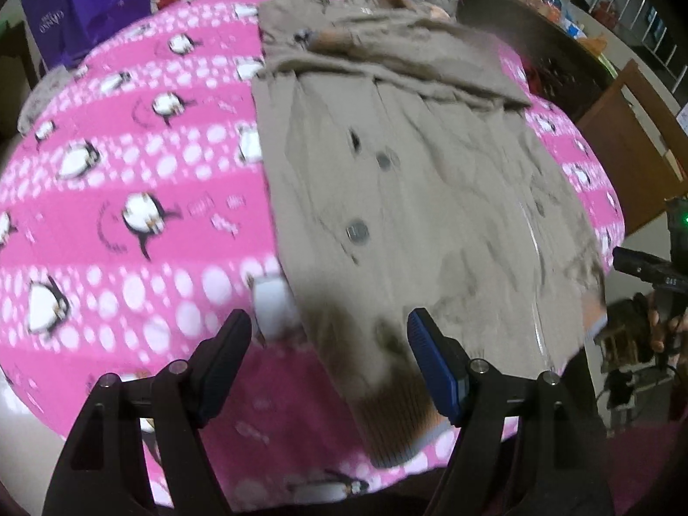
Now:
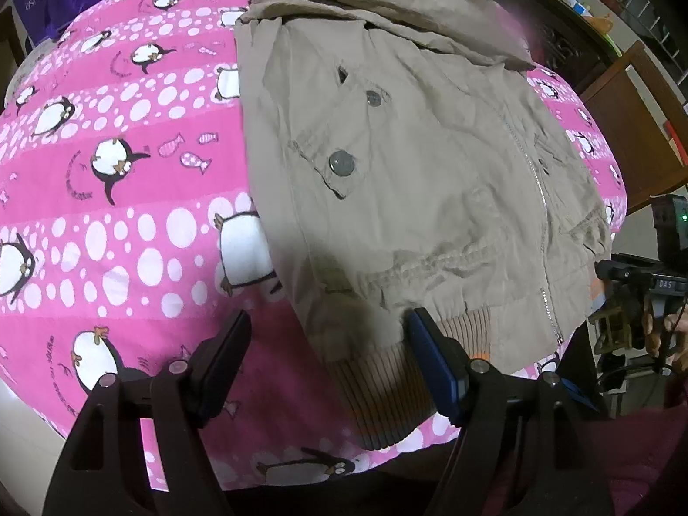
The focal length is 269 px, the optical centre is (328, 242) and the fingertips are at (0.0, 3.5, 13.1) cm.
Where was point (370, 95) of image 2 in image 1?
[381, 158]
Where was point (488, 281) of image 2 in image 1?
[483, 327]
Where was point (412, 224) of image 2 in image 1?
[418, 281]
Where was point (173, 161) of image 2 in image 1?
[205, 223]
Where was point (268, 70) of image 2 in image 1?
[289, 139]
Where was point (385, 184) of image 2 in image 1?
[395, 247]
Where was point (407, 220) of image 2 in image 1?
[414, 278]
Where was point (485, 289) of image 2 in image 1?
[481, 333]
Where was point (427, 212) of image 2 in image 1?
[431, 269]
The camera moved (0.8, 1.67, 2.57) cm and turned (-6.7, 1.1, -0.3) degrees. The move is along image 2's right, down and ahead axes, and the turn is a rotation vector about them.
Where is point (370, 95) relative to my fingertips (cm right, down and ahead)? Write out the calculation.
Same point in image 1: (381, 158)
Lens distortion: too large to triangulate
Depth by eye: about 17.7 cm
Right of the camera: about 3.2 cm
Down from the camera: about -10.9 cm
From the fingertips = (right, down, depth) - fingertips = (3.2, -10.9, 17.7) - (0.0, 3.5, 13.1) = (3.2, -14.4, 4.6) cm
Between the fingers? no
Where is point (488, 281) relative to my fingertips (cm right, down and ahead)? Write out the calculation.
Same point in image 1: (483, 327)
Lens distortion: too large to triangulate
Depth by eye: about 14.1 cm
Right of the camera: about 9.7 cm
Down from the camera: about 2.4 cm
From the fingertips = (right, down, depth) - fingertips = (9.7, 2.4, 14.1) - (0.0, 3.5, 13.1) = (9.7, -1.1, 1.0) cm
Between the fingers? no
